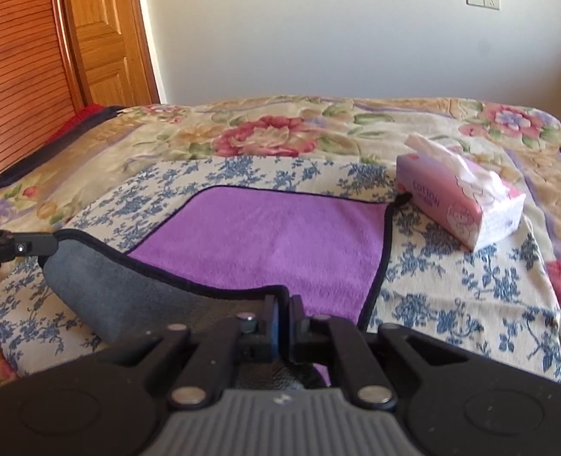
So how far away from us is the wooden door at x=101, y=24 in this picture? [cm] Somewhere near 133.3 cm.
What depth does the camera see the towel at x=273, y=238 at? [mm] The camera is 358 mm from the towel at x=273, y=238.
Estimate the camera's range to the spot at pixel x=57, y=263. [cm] Looks like 22.8 cm.
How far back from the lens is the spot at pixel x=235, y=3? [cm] About 142.2 cm.
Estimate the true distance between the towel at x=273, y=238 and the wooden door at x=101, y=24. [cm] approx 184.8 cm
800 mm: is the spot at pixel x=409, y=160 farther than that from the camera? no
